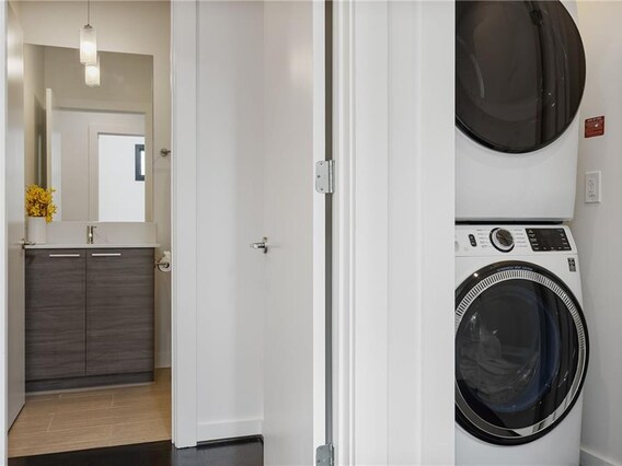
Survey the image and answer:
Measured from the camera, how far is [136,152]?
380 centimetres

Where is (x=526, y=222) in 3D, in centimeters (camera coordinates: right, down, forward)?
(76, -4, 178)

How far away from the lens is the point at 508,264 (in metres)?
1.64

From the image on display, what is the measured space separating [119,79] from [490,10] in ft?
9.68

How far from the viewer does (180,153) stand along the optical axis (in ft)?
8.07

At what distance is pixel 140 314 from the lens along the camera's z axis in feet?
11.2

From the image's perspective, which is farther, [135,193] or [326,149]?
[135,193]

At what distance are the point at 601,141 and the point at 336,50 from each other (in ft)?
4.03

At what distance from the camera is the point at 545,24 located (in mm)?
1729

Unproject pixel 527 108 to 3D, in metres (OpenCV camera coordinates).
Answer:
(0.73, -0.42, 1.71)

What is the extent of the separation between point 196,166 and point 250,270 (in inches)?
23.0

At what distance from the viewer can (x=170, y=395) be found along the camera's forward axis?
3205 millimetres

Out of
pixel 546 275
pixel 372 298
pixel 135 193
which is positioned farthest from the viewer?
pixel 135 193

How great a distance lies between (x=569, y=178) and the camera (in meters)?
1.78

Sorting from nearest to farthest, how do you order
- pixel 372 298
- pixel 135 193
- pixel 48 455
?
pixel 372 298 < pixel 48 455 < pixel 135 193

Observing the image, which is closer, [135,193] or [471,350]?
[471,350]

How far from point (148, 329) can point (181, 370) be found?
1069 millimetres

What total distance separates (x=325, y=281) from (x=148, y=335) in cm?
229

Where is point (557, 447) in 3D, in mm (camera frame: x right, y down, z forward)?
(839, 731, 1725)

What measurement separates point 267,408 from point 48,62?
3024 millimetres

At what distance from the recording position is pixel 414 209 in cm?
145

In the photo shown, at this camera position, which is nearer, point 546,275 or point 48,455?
point 546,275

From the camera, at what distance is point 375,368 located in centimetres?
142
